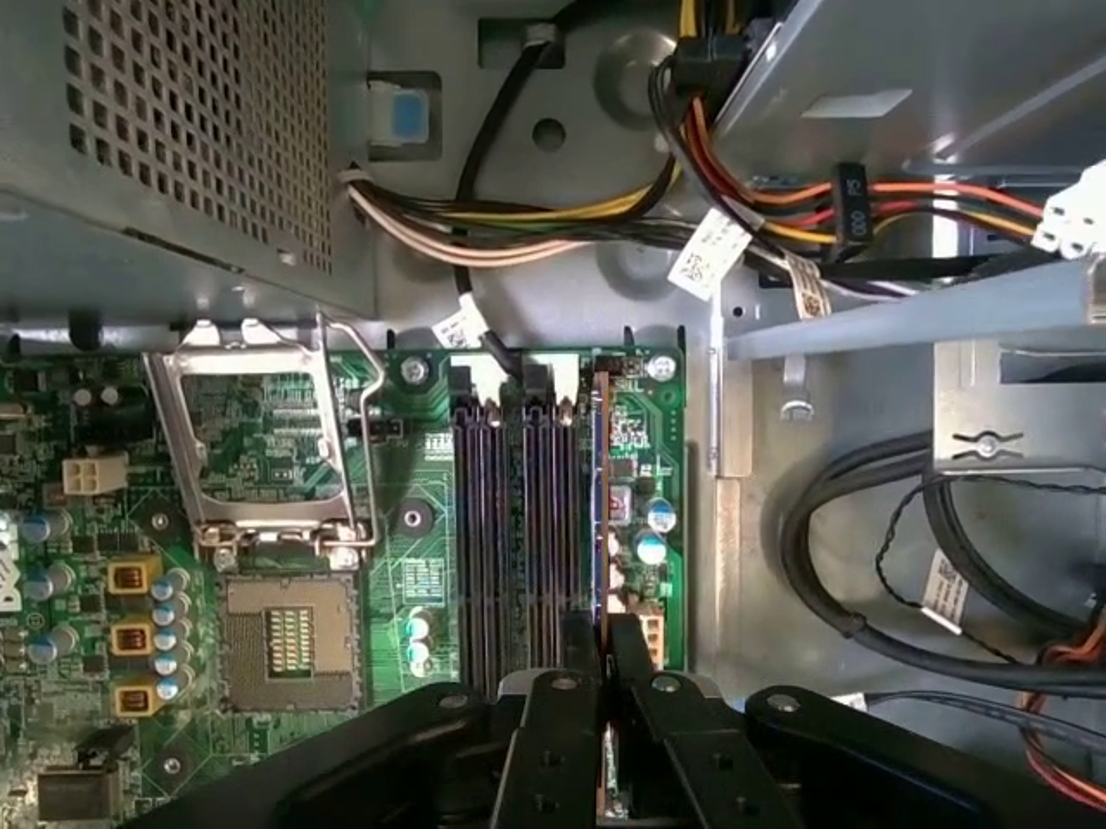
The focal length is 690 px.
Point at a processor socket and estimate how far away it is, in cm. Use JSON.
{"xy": [286, 639], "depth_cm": 20.2}
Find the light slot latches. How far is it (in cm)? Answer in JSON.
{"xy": [555, 367], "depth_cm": 18.1}
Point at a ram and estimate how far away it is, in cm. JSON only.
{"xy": [603, 501], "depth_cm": 19.5}
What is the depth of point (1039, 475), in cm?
15.9
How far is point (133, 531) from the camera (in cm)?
20.0
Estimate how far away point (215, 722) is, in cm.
20.4
